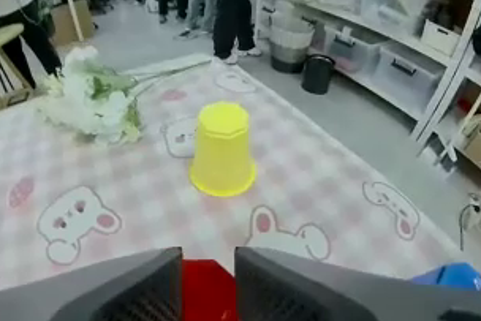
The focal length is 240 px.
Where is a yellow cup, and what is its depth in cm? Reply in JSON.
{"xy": [222, 171], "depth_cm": 22.5}
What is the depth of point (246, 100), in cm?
36.8
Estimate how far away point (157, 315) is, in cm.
7.6
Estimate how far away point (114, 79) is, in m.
0.306
